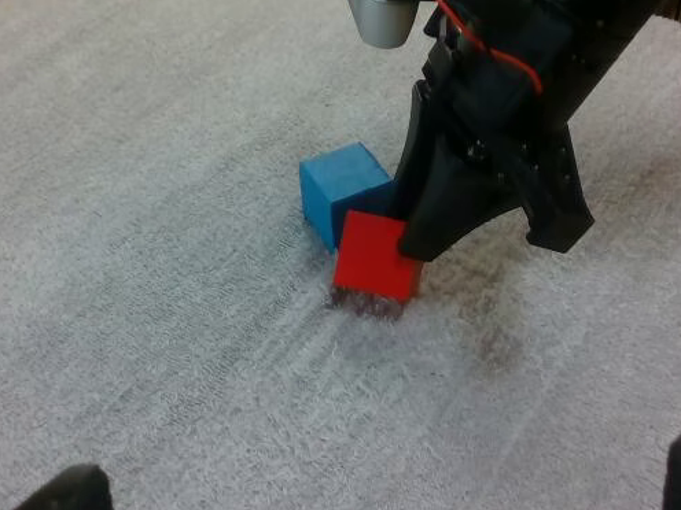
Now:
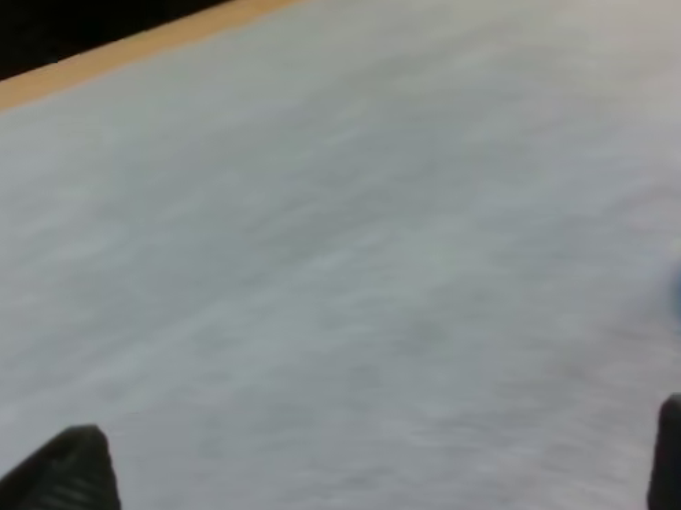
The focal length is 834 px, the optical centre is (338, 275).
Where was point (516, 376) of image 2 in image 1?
[147, 338]
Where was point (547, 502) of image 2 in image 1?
[193, 444]
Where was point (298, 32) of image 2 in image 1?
out of view
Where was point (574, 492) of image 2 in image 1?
[216, 427]
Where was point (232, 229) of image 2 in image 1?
out of view
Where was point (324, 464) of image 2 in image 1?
out of view
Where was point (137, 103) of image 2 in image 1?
out of view
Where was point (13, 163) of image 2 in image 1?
out of view
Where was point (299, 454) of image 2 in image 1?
out of view
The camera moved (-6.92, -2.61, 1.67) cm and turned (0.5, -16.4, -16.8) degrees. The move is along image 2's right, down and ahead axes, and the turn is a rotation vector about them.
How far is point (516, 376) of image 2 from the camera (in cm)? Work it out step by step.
Match in image 1: (147, 338)
Lens distortion: small
Without the rotation = (147, 338) rotated by (-0.5, 16.4, 16.8) degrees = (375, 321)
Disparity in x = 375 - 516 = -141 px
Pixels from centre = 375 - 338 = 37 px
Depth = (focal length * move right - pixels from centre * move ahead) / disparity = (834 * (-6.92) - 37 * 1.67) / (-141) = (-5771.28 - 61.79) / (-141) = -5833.07 / (-141) = 41.4 cm
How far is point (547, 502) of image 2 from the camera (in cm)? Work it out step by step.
Match in image 1: (193, 444)
Lens distortion: small
Without the rotation = (193, 444) rotated by (-0.5, 16.4, 16.8) degrees = (387, 435)
Disparity in x = 387 - 547 = -160 px
Pixels from centre = 387 - 338 = 49 px
Depth = (focal length * move right - pixels from centre * move ahead) / disparity = (834 * (-6.92) - 49 * 1.67) / (-160) = (-5771.28 - 81.83) / (-160) = -5853.11 / (-160) = 36.6 cm
